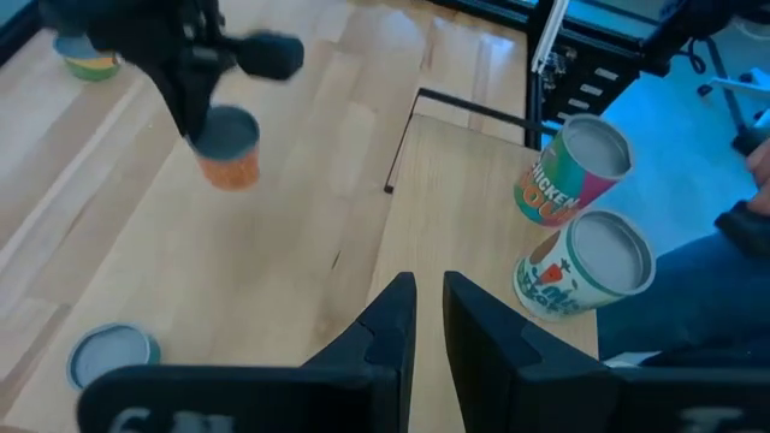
The can located at x=584, y=162, relative to the gripper: left side or right side? Reply in plain English.
Answer:
Right, that's it.
Going 300 mm along the direction the fingers point: short of the can located at x=584, y=162 still?
Answer:
No.
